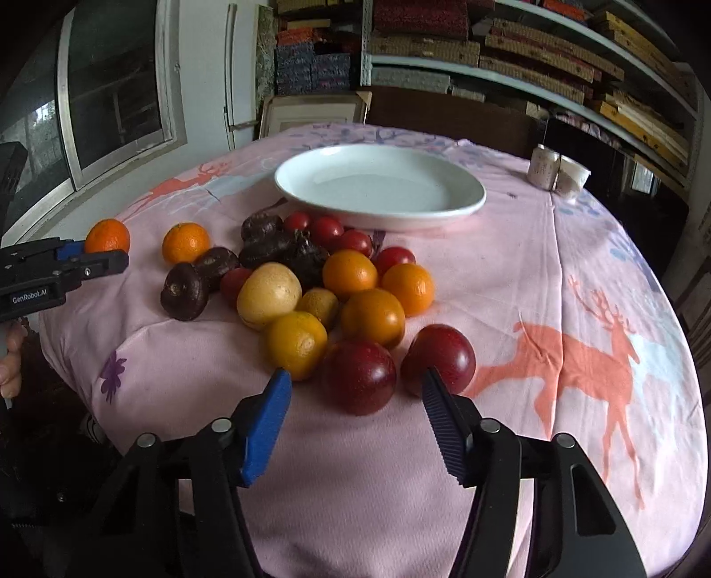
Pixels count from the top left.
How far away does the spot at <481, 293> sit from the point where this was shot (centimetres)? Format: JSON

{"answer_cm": 20.6}

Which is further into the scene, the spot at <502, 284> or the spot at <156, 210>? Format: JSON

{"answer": "spot at <156, 210>"}

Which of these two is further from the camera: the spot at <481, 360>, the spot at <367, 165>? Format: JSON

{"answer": "spot at <367, 165>"}

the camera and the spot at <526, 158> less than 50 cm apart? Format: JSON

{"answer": false}

